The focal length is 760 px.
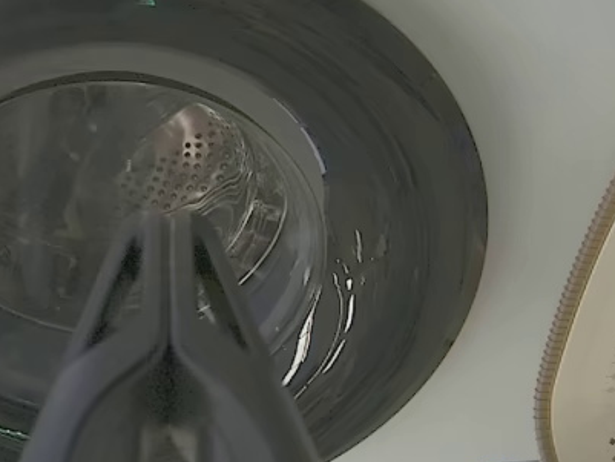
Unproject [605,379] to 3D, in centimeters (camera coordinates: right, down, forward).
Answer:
(20.1, 10.0, 60.9)

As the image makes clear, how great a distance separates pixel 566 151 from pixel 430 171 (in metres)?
0.113

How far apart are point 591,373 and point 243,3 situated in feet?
1.266

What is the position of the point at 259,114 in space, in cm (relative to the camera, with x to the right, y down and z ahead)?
(-2.7, -6.7, 44.5)

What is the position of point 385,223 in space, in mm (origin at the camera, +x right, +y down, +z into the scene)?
(45, -6, 488)

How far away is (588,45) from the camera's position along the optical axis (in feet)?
1.585

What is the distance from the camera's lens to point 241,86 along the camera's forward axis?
420 millimetres

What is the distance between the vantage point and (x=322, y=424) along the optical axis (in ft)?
1.934

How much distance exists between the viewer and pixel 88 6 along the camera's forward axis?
355 millimetres

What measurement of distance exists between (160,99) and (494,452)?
16.24 inches

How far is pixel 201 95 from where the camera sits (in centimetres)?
42.8

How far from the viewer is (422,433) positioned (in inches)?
26.07

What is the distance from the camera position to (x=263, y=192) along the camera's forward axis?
1.762ft

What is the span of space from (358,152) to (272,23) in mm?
104

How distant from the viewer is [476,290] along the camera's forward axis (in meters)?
0.536

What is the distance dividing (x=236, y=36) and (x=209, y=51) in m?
0.019

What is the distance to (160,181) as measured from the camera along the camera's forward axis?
52.5cm
